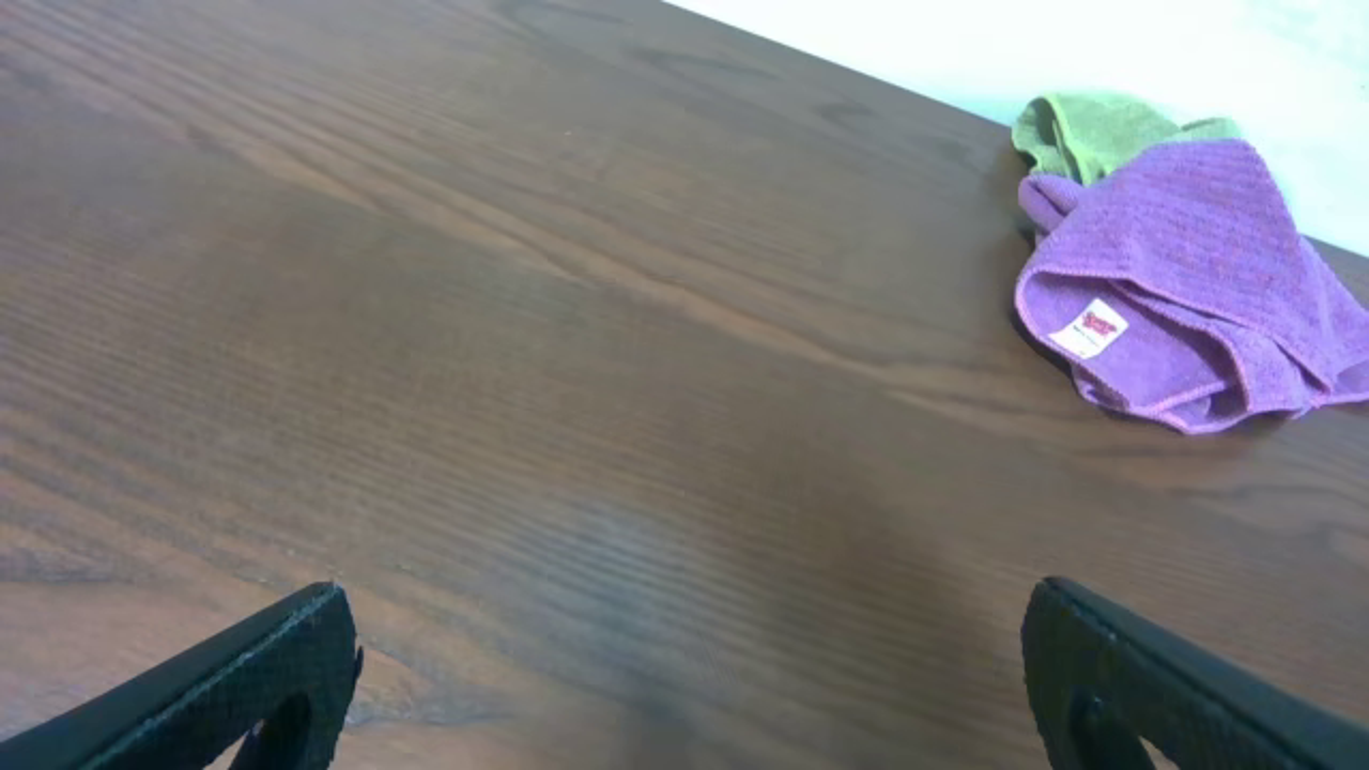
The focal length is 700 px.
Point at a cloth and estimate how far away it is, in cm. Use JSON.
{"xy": [1224, 334], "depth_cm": 32.5}
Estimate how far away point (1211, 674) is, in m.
0.066
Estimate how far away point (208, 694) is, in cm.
6.7
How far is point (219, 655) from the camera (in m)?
0.071
